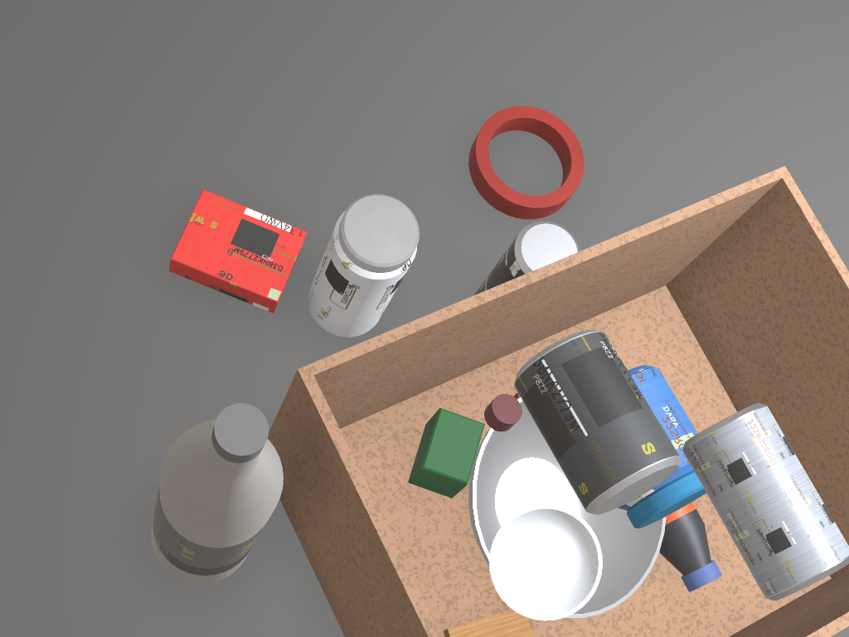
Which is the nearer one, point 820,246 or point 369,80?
point 820,246

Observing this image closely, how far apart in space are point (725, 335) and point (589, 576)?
10.49 inches

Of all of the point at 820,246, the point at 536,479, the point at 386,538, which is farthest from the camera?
the point at 536,479

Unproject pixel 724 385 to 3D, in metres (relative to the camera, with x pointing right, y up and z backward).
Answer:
(0.260, -0.058, -1.138)

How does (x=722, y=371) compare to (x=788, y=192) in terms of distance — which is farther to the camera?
(x=722, y=371)

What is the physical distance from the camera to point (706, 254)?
108.8 centimetres

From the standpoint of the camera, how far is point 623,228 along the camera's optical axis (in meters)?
1.176

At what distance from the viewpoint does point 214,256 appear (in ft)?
3.440

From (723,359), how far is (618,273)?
6.92 inches

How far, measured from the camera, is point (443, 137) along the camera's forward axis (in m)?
1.166

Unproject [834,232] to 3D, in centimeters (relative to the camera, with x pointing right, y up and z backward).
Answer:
(38.3, 8.0, -122.7)

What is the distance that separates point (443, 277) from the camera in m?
1.119

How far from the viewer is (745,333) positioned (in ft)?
3.543

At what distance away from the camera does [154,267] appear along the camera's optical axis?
3.487 ft

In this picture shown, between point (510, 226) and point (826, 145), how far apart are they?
0.339 metres

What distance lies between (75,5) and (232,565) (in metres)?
0.509

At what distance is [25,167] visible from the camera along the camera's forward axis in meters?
1.067
